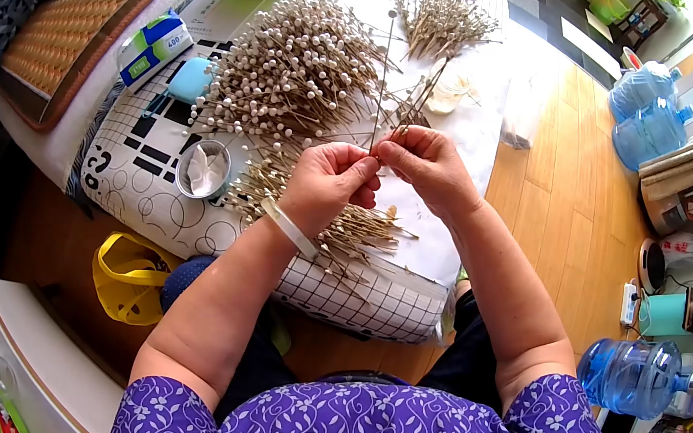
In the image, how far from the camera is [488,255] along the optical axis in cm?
27.6

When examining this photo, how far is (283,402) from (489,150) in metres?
0.47

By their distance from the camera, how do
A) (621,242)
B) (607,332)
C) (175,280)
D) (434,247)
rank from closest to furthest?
(175,280) < (434,247) < (607,332) < (621,242)

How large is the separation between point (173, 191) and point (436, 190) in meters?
0.36

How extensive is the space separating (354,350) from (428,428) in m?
0.57

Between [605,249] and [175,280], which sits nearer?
[175,280]

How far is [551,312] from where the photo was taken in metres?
0.26

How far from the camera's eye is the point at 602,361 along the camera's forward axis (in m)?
0.64

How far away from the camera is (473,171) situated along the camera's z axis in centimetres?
44.5

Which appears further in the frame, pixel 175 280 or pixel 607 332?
pixel 607 332

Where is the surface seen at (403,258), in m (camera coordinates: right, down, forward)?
(0.076, 0.056, 0.395)

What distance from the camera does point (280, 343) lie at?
69.7 cm

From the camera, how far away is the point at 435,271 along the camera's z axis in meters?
0.40

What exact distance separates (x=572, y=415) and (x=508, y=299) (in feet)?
0.47

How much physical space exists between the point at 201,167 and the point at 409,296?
1.081 feet

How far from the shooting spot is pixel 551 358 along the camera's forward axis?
23.3 centimetres

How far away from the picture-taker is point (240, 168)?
0.40 m

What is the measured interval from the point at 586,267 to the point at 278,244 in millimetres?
1097

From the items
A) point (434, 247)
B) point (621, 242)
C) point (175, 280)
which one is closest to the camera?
point (175, 280)

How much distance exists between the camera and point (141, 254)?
1.951 ft

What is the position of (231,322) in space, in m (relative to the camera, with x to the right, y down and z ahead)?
(-0.111, 0.100, 0.260)

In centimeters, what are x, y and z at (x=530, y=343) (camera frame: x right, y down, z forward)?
(19.1, 13.6, 25.2)

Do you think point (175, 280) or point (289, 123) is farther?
point (289, 123)
